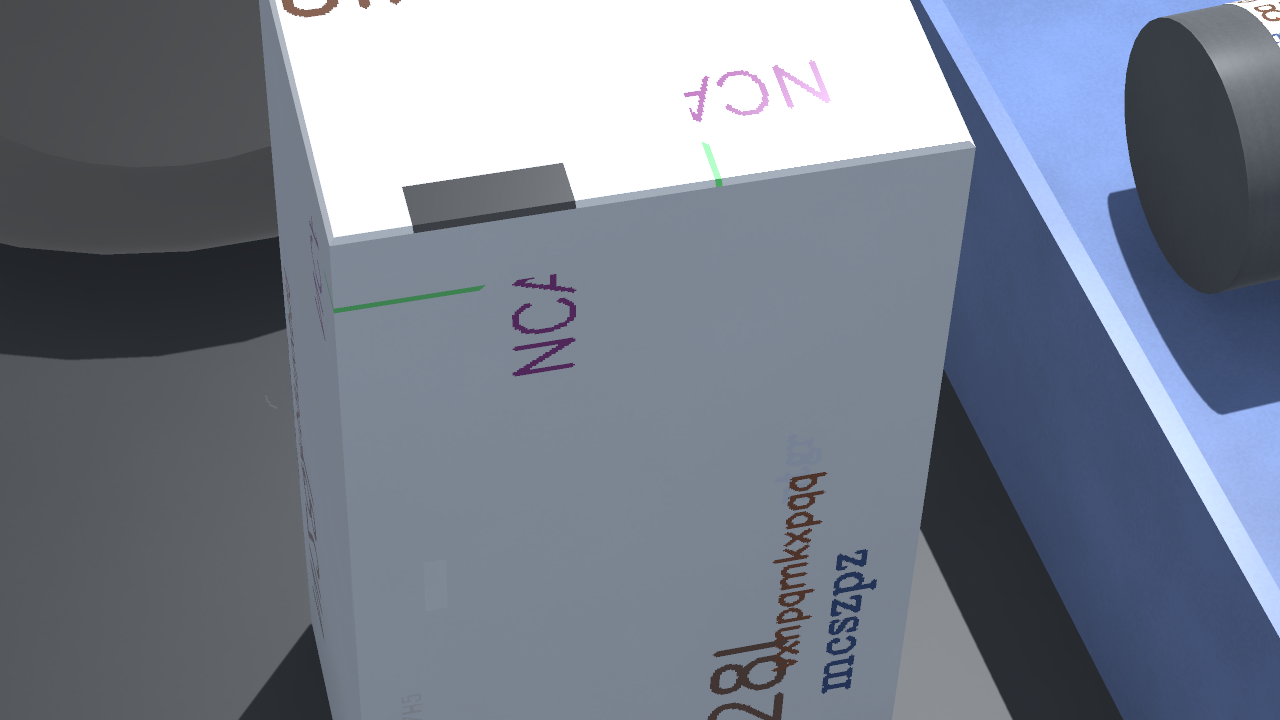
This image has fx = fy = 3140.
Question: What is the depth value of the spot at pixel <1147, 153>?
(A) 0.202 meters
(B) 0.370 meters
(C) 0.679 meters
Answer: C

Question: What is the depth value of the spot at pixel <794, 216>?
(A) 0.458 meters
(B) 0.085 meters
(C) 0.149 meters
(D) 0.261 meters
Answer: A

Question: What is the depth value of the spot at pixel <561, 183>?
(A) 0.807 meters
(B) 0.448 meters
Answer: B

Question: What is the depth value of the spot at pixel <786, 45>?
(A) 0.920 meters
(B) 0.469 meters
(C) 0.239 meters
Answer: B

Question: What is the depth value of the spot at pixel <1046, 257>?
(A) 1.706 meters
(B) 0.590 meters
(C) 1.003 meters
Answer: B

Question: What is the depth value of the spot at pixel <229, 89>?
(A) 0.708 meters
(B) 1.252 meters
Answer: A

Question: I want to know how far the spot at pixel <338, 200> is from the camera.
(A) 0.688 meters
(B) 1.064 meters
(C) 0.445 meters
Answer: C

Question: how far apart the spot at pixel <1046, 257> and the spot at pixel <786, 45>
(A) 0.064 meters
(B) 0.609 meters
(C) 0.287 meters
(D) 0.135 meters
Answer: D

